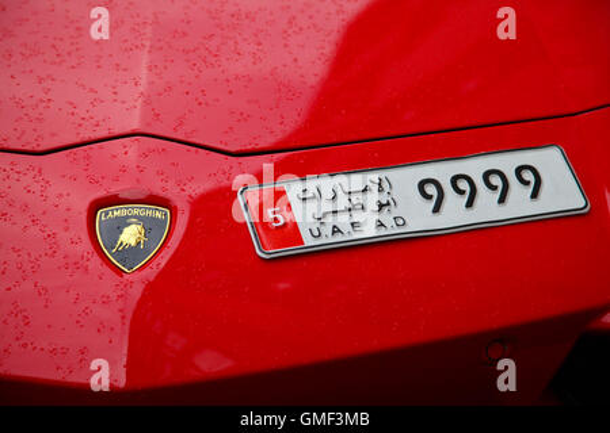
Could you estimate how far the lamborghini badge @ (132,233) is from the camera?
1086 millimetres.
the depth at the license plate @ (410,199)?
1105 millimetres.
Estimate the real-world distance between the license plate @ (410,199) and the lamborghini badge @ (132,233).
291 millimetres.
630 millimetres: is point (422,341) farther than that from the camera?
Yes.
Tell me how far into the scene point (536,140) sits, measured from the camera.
1168 millimetres.
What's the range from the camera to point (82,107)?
1172 millimetres.
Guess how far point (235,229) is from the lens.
1080 millimetres.
